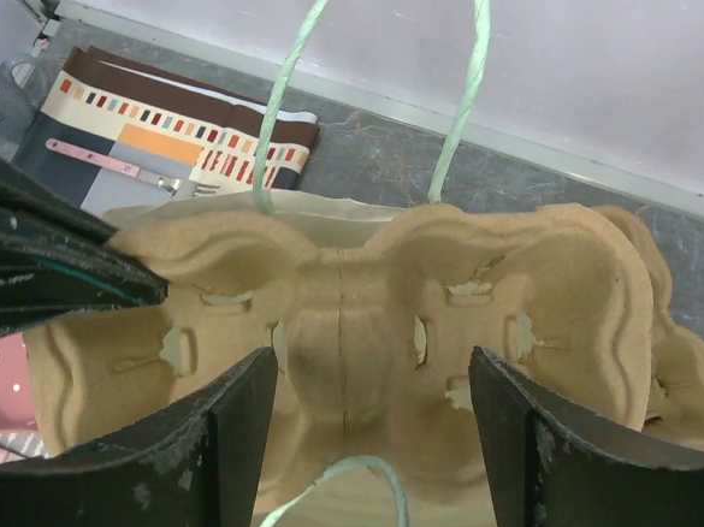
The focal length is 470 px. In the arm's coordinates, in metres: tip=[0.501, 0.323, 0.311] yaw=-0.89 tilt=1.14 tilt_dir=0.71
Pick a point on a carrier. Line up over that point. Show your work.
Carrier: at (358, 313)
Spot straight below the gripper: (374, 358)
Gap right in the image ≈ -0.005 m
Gap up in the image ≈ 0.014 m
Image right, in the arm's axes = (cos(yaw), sin(yaw)) = (cos(-0.89), sin(-0.89)) = (0.629, -0.777)
Image up, in the arm's axes = (-sin(yaw), cos(yaw)) = (0.777, 0.629)
Move = gap right × image right + gap up × image up = -0.005 × (0.629, -0.777) + 0.014 × (0.777, 0.629) = (0.008, 0.013) m
Target = tip + move = (0.501, 0.323) + (0.008, 0.013) = (0.509, 0.336) m
Distance to move = √(0.008² + 0.013²) = 0.015 m
Already lined up (within 0.02 m)? 0.015 < 0.02, so yes
